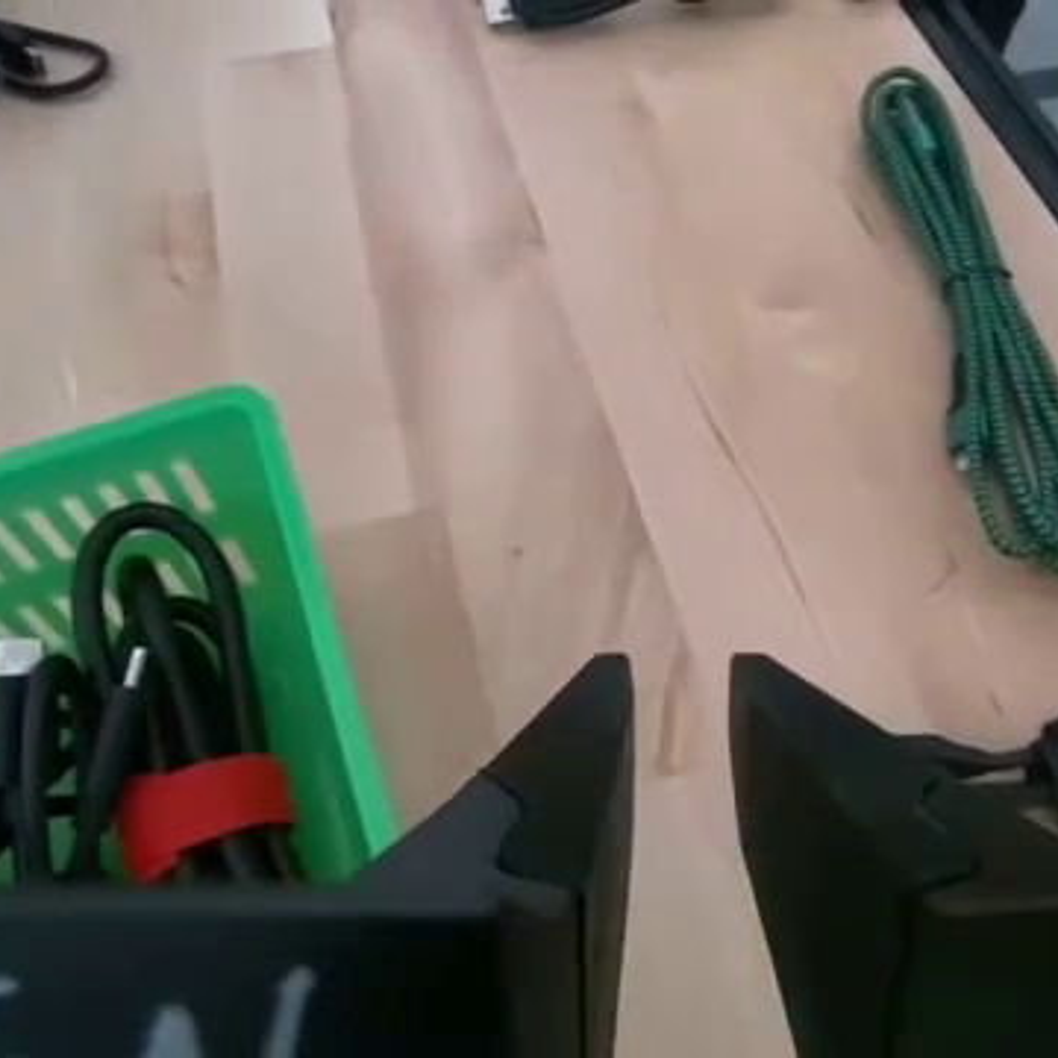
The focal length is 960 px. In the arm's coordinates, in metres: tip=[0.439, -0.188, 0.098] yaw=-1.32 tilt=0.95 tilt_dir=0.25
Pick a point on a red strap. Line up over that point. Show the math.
Red strap: at (207, 812)
Where the gripper would land: (654, 906)
Gap right in the picture ≈ -0.079 m
Gap up in the picture ≈ 0.007 m
Picture right, in the arm's axes = (cos(yaw), sin(yaw)) = (cos(-1.32), sin(-1.32)) = (0.248, -0.969)
Picture up, in the arm's axes = (-sin(yaw), cos(yaw)) = (0.969, 0.248)
Move = gap right × picture right + gap up × picture up = -0.079 × (0.248, -0.969) + 0.007 × (0.969, 0.248) = (-0.013, 0.078) m
New position = tip + move = (0.439, -0.188) + (-0.013, 0.078) = (0.426, -0.110) m
Distance to move = √((-0.013)² + 0.078²) = 0.079 m
Lined up before the move (within 0.02 m)? 0.079 ≥ 0.02, so no
